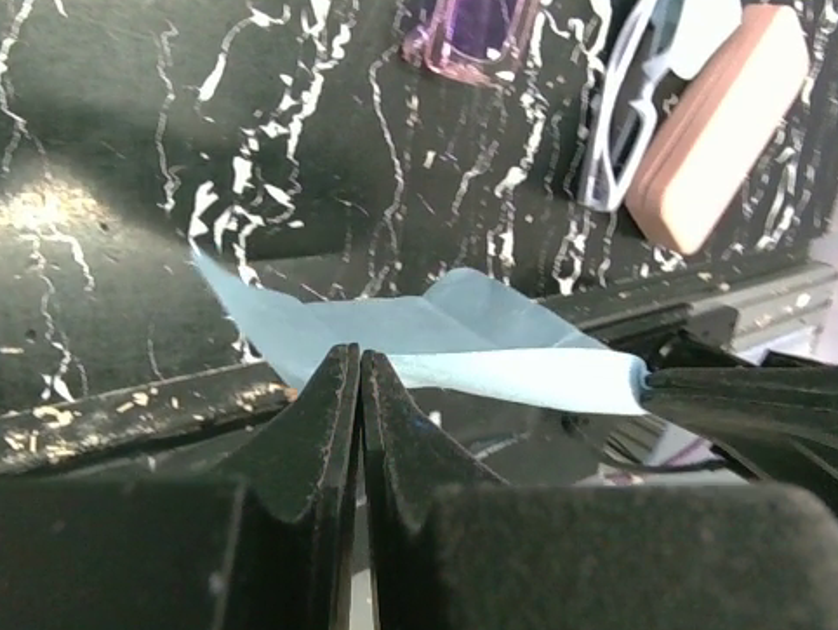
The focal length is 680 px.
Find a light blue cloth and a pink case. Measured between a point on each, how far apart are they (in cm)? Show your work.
Light blue cloth: at (517, 359), depth ≈ 17.5 cm
Pink case: at (699, 159), depth ≈ 41.7 cm
Offset across the image ≈ 19.2 cm
Depth offset = 41.7 − 17.5 = 24.2 cm
Total distance = √(offset across the image² + depth offset²) = √(19.2² + 24.2²) = 30.9 cm
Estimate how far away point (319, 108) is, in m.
0.291
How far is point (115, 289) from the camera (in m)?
0.265
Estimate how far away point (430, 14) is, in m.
0.308
